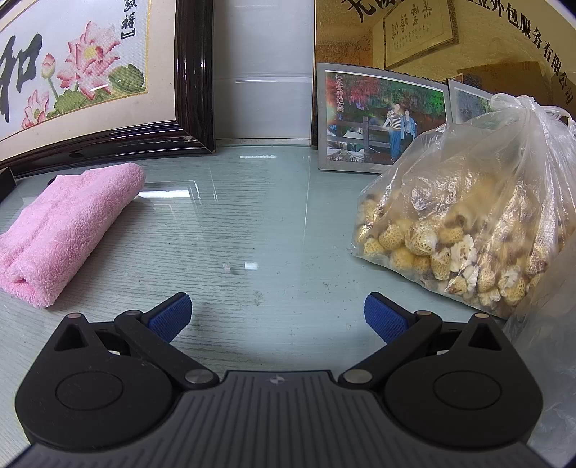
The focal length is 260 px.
[INFO] estimated depth of the point at x=347, y=218: 22.9 cm
[INFO] measured depth of the point at x=260, y=73: 33.9 cm
[INFO] estimated 3D distance, the point at x=407, y=64 to the point at x=184, y=307: 37.1 cm
[INFO] distance camera to the point at x=360, y=159: 29.4 cm
[INFO] the point at x=407, y=64 rearward offset from the point at x=323, y=250: 7.4 cm
